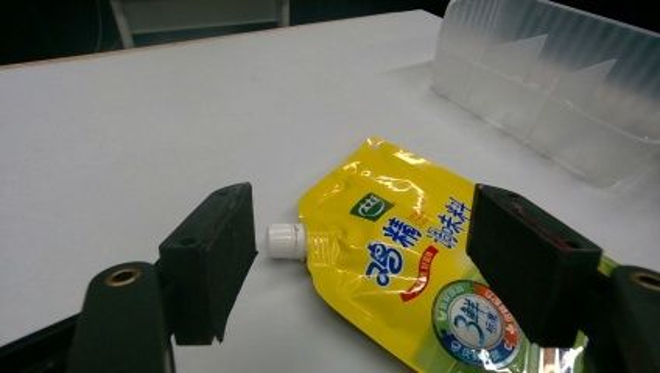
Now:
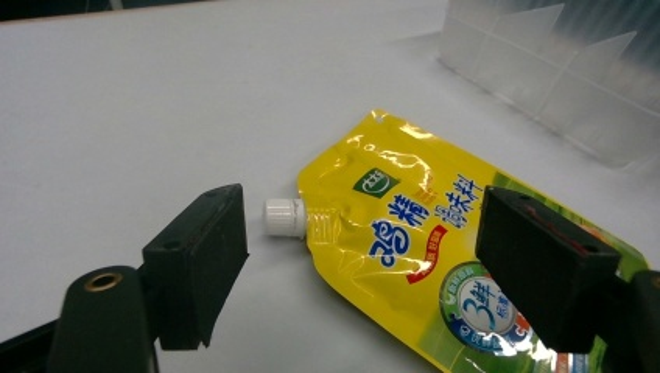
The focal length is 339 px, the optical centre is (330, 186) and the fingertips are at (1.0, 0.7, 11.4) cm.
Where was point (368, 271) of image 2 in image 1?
[364, 290]
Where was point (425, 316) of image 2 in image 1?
[419, 332]
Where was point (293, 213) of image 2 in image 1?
[294, 237]
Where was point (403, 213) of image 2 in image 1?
[397, 235]
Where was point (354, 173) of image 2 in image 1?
[351, 198]
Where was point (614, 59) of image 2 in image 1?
[595, 85]
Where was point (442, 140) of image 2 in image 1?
[435, 165]
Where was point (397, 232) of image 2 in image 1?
[391, 253]
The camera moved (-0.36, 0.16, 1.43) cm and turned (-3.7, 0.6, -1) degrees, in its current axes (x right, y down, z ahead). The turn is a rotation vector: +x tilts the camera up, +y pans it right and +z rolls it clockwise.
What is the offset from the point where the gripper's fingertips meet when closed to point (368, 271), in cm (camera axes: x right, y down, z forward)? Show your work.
In image 1: (364, 290)
Lens distortion: small
Without the rotation = (364, 290) rotated by (3.7, -0.6, 1) degrees = (358, 267)
Parallax in x = 358 - 368 = -10 px
Pixels from centre = 358 - 330 = 28 px
Depth = (focal length * move right - pixels from centre * move ahead) / parallax = (339 * (-0.36) - 28 * 1.43) / (-10) = (-122.04 - 40.04) / (-10) = -162.08 / (-10) = 16.2 cm
Right of the camera = (x - centre x) * depth / focal length = (368 - 330) * 16.2 / 339 = 1.8 cm
Down from the camera = (y - centre y) * depth / focal length = (271 - 186) * 16.2 / 339 = 4.1 cm
From the fingertips = (right, down, depth) - fingertips = (1.8, 4.1, 16.2) - (1.0, 0.7, 11.4) = (0.8, 3.4, 4.8) cm
Between the fingers? no
